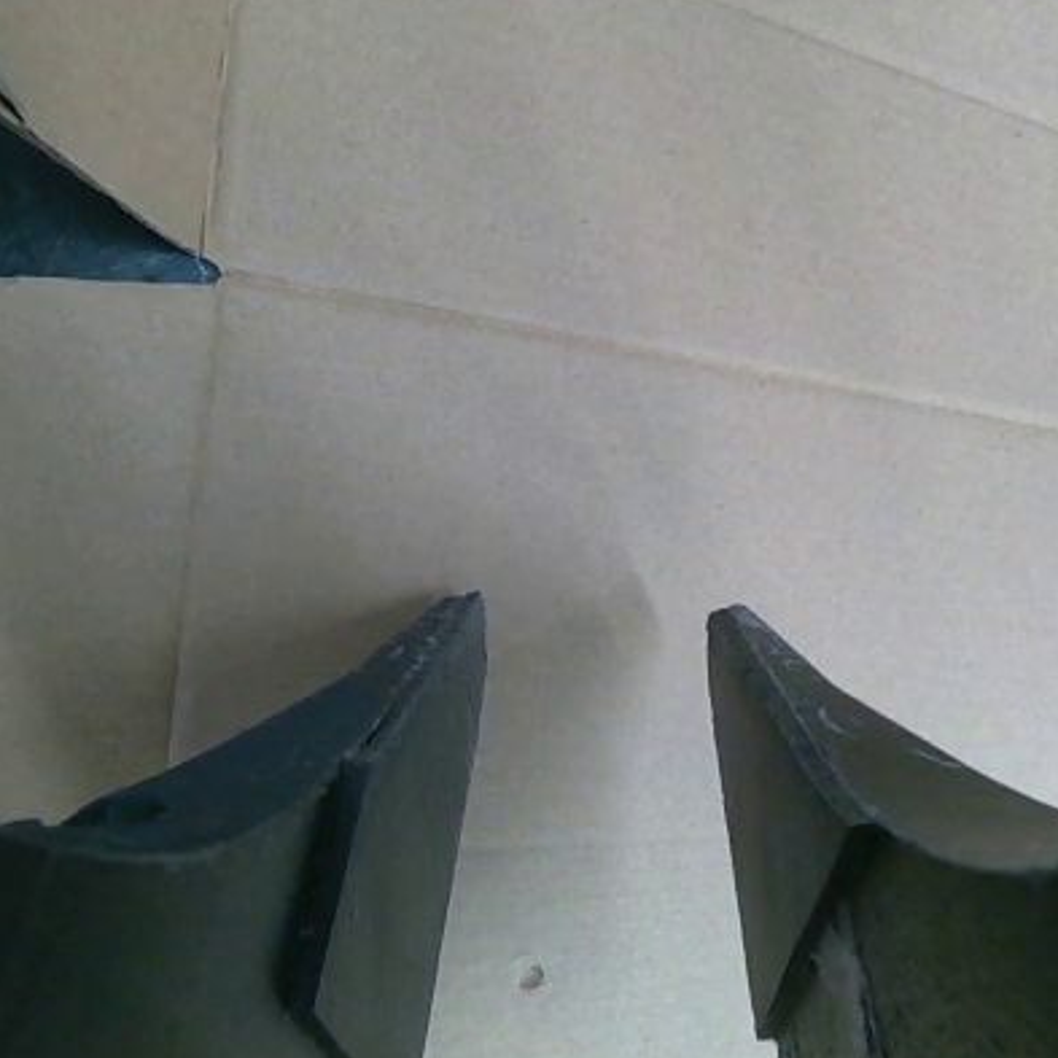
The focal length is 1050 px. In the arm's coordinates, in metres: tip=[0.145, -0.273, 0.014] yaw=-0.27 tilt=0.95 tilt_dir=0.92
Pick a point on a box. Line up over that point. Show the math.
Box: pixel (819, 238)
Where the gripper would land: (553, 618)
Error right in the picture ≈ 0.049 m
Error up in the picture ≈ 0.063 m
Picture right, in the arm's axes = (cos(yaw), sin(yaw)) = (cos(-0.27), sin(-0.27)) = (0.964, -0.267)
Picture up, in the arm's axes = (-sin(yaw), cos(yaw)) = (0.267, 0.964)
Move = error right * picture right + error up * picture up = 0.049 * (0.964, -0.267) + 0.063 * (0.267, 0.964) = (0.064, 0.048) m
Goal = tip + move = (0.145, -0.273) + (0.064, 0.048) = (0.209, -0.225) m
Distance to move = sqrt(0.064^2 + 0.048^2) = 0.080 m
Lined up before moving (within 0.02 m)? 0.080 >= 0.02, so no
